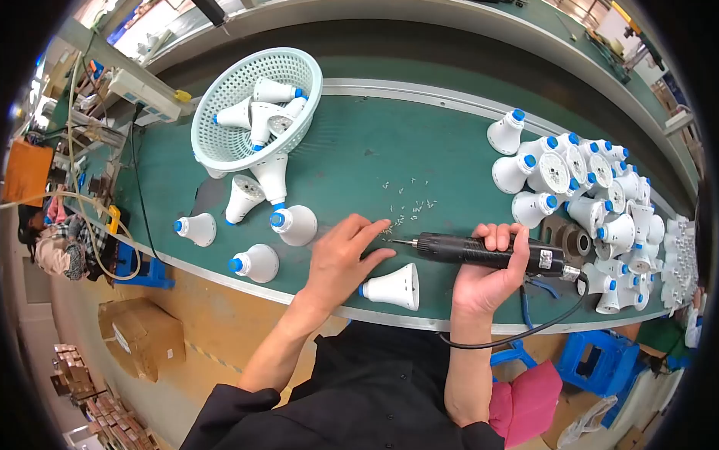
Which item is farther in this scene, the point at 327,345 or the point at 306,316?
the point at 327,345

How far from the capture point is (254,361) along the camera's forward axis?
29.6 cm

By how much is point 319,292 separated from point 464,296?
182 millimetres

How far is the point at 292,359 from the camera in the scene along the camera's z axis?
1.033ft

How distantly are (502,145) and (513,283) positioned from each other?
0.798 ft

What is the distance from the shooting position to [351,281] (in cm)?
29.9

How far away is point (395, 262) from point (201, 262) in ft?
1.226

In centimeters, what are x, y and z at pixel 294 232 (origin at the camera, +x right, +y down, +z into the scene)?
(-10.2, 1.2, 35.9)

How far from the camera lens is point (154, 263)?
3.385 ft

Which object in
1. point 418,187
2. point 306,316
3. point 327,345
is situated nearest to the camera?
point 306,316

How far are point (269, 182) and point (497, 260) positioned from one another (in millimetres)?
338

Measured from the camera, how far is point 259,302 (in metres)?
1.184

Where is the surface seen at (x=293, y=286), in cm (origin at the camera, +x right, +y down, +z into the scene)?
(-10.6, 9.9, 36.0)

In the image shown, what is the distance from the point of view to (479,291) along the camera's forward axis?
0.242m

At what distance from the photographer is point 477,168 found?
352 millimetres

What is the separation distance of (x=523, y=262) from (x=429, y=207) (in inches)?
6.76

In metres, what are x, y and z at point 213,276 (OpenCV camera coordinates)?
(-0.272, 0.094, 0.371)

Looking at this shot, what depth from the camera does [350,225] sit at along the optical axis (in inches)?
11.88

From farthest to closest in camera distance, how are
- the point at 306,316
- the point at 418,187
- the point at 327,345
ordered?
the point at 327,345 > the point at 418,187 > the point at 306,316

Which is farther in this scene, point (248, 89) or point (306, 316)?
point (248, 89)

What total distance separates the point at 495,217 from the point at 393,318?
0.764ft

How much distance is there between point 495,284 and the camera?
8.85 inches
